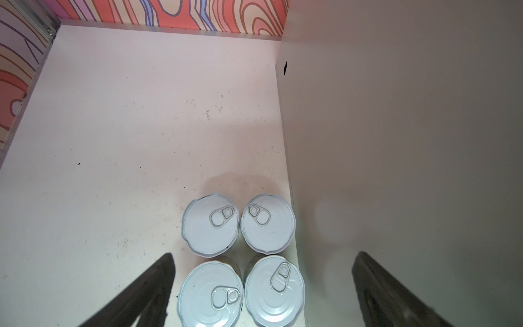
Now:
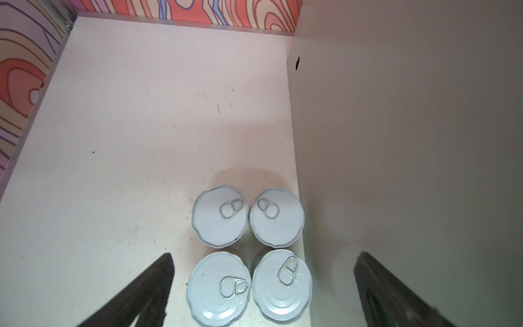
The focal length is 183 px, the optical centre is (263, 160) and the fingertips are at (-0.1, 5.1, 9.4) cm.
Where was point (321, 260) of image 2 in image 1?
[313, 265]
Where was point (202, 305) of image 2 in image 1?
[194, 317]
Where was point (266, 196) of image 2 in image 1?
[257, 202]
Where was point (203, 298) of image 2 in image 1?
[194, 310]
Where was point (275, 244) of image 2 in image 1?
[267, 251]
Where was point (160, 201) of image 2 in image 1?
[149, 211]
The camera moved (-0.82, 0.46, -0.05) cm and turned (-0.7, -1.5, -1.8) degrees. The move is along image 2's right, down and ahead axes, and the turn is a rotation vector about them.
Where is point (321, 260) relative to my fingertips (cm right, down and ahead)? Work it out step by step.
Same point in image 1: (313, 265)
Lens distortion: small
Corrected for the turn = (313, 265) rotated by (0.7, 1.5, 1.8) degrees = (315, 264)
Parallax in x = 315 - 321 = -6 px, too small to triangulate
Depth by eye ≈ 23.9 cm
Right of the camera ≈ 7.6 cm
Down from the camera ≈ 12.2 cm
From the fingertips = (right, down, depth) - fingertips = (7.6, 12.2, 23.9) - (-0.1, 5.1, 9.4) = (7.7, 7.1, 14.5) cm
Would closing now pinch that exact spot? no
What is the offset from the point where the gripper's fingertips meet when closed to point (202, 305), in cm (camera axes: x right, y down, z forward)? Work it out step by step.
Same point in image 1: (194, 317)
Lens distortion: small
Corrected for the turn = (194, 317) rotated by (0.7, 1.5, 1.8) degrees = (195, 310)
Parallax in x = 195 - 202 = -7 px, too small to triangulate
Depth by eye ≈ 20.8 cm
Right of the camera ≈ -6.9 cm
Down from the camera ≈ 15.4 cm
From the fingertips = (right, down, depth) - fingertips = (-6.9, 15.4, 20.8) - (-0.1, 5.1, 9.4) = (-6.8, 10.3, 11.4) cm
Would closing now pinch that exact spot? no
